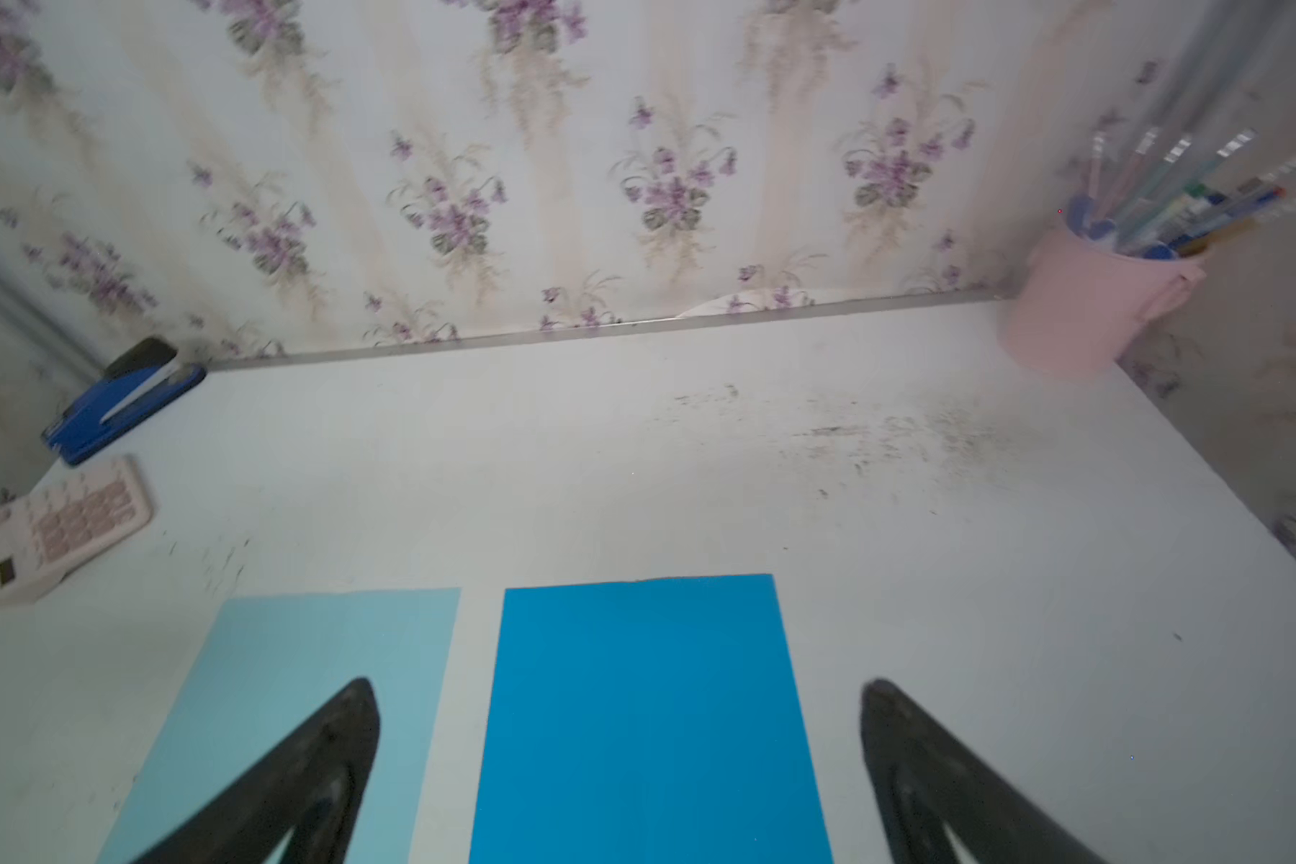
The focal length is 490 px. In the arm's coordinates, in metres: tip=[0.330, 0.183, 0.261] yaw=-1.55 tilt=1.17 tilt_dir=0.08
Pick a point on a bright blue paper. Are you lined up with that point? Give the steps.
Bright blue paper: at (645, 739)
Where the gripper would land, going straight down: (667, 818)
Offset right in the picture ≈ -0.011 m
Offset up in the picture ≈ 0.038 m
Picture right, in the arm's axes = (cos(yaw), sin(yaw)) = (cos(-1.55), sin(-1.55)) = (0.021, -1.000)
Picture up, in the arm's axes = (-sin(yaw), cos(yaw)) = (1.000, 0.021)
Move = offset right · picture right + offset up · picture up = -0.011 · (0.021, -1.000) + 0.038 · (1.000, 0.021) = (0.038, 0.012) m
Goal = tip + move = (0.330, 0.183) + (0.038, 0.012) = (0.368, 0.195) m
Distance to move = √(0.038² + 0.012²) = 0.040 m
Lined up (within 0.02 m)? 0.040 ≥ 0.02, so no
